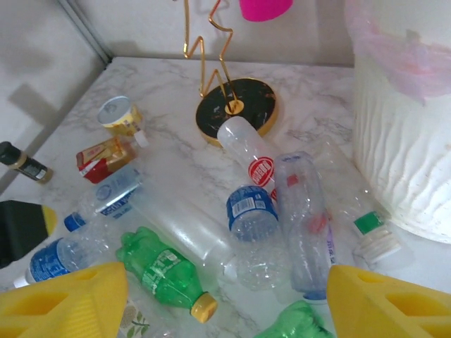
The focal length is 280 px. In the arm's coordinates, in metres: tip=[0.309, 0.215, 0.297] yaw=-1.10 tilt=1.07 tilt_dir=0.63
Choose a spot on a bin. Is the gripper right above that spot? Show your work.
Bin: at (404, 141)
Where the gripper would land: below the picture
Gap right in the picture ≈ 0.118 m
Gap up in the picture ≈ 0.126 m
Picture right, in the arm's axes = (cos(yaw), sin(yaw)) = (cos(-1.10), sin(-1.10)) = (0.454, -0.891)
Picture up, in the arm's axes = (-sin(yaw), cos(yaw)) = (0.891, 0.454)
Move = gap right × picture right + gap up × picture up = 0.118 × (0.454, -0.891) + 0.126 × (0.891, 0.454) = (0.166, -0.048) m
Target = tip + move = (0.309, 0.215) + (0.166, -0.048) = (0.475, 0.167) m
Distance to move = √(0.166² + (-0.048)²) = 0.173 m
Lined up (within 0.02 m)? 0.173 ≥ 0.02, so no
